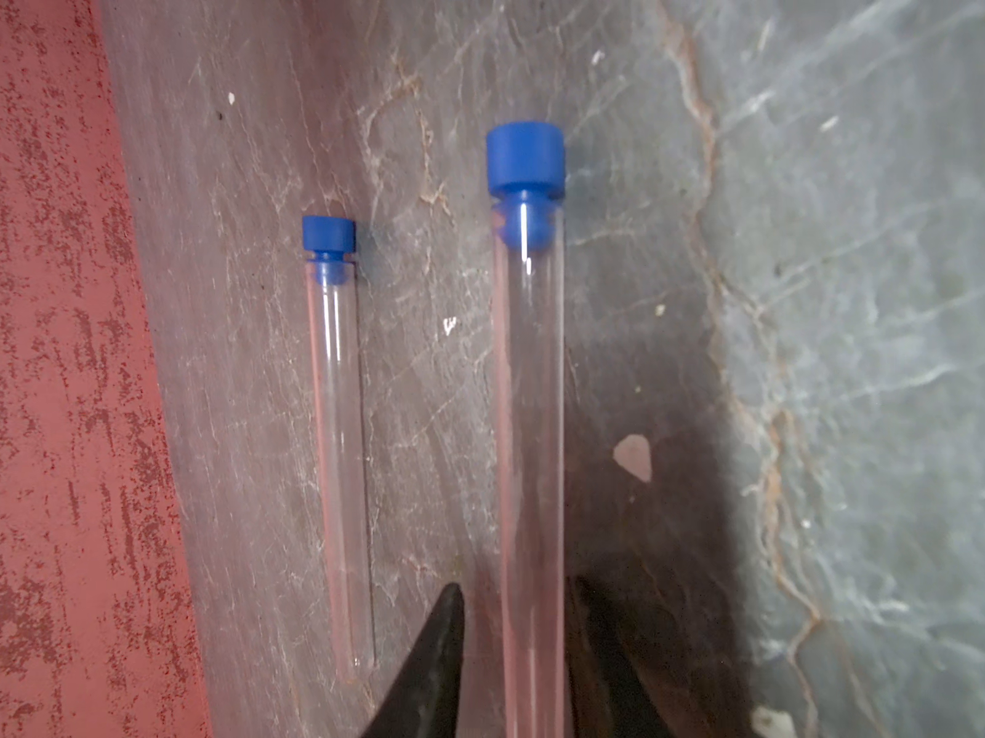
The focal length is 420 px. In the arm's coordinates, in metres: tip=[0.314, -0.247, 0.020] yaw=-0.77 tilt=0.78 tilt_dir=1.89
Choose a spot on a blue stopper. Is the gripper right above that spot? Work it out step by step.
Blue stopper: at (526, 144)
Going straight down, the gripper lands at: (517, 601)
Gap right in the image ~ 0.005 m
Gap up in the image ~ 0.091 m
Image right, in the arm's axes = (cos(yaw), sin(yaw)) = (cos(-0.77), sin(-0.77)) = (0.718, -0.696)
Image up, in the arm's axes = (-sin(yaw), cos(yaw)) = (0.696, 0.718)
Move = gap right * image right + gap up * image up = 0.005 * (0.718, -0.696) + 0.091 * (0.696, 0.718) = (0.067, 0.062) m
New position = tip + move = (0.314, -0.247) + (0.067, 0.062) = (0.381, -0.185) m
Distance to move = sqrt(0.067**2 + 0.062**2) = 0.091 m
Lined up (within 0.02 m)? 0.091 >= 0.02, so no
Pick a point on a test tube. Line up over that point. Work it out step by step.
Test tube: at (329, 234)
Going straight down, the gripper lands at: (517, 601)
Gap right in the image ~ -0.081 m
Gap up in the image ~ 0.085 m
Image right, in the arm's axes = (cos(yaw), sin(yaw)) = (cos(-0.77), sin(-0.77)) = (0.718, -0.696)
Image up, in the arm's axes = (-sin(yaw), cos(yaw)) = (0.696, 0.718)
Move = gap right * image right + gap up * image up = -0.081 * (0.718, -0.696) + 0.085 * (0.696, 0.718) = (0.001, 0.117) m
New position = tip + move = (0.314, -0.247) + (0.001, 0.117) = (0.315, -0.130) m
Distance to move = sqrt(0.001**2 + 0.117**2) = 0.117 m
Already lined up (within 0.02 m)? 0.117 >= 0.02, so no
